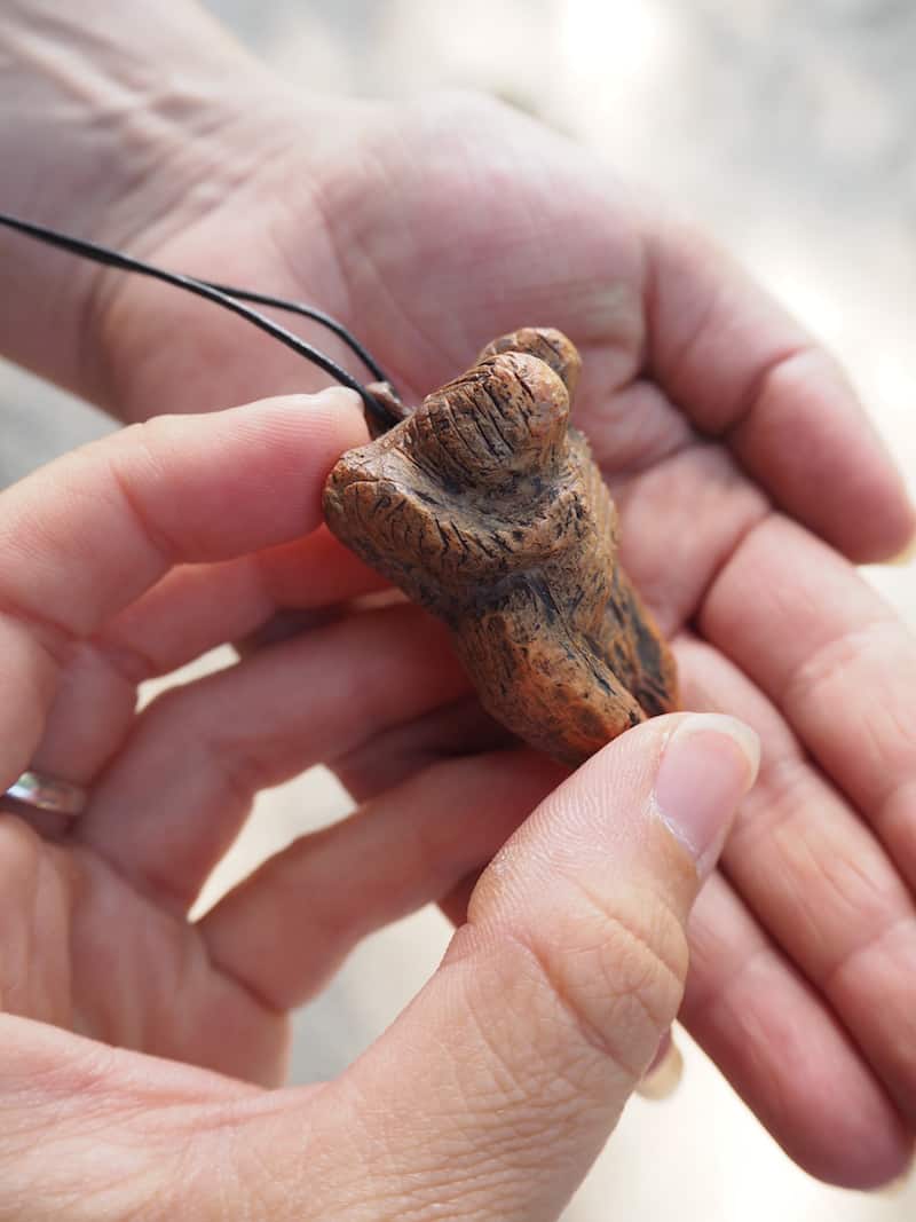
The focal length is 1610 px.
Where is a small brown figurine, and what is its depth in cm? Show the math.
Location: (511, 548)
Edges: (437, 389), (606, 742)
Apparent size = √((606 − 437)² + (742 − 389)²) = 391 px
Real size ≈ 4.2 cm
Distance = focal length × real size / apparent size = 1610 × 4.2 / 391 = 17.3 cm
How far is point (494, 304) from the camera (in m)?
0.213
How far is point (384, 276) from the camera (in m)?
0.213
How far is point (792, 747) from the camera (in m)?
0.203
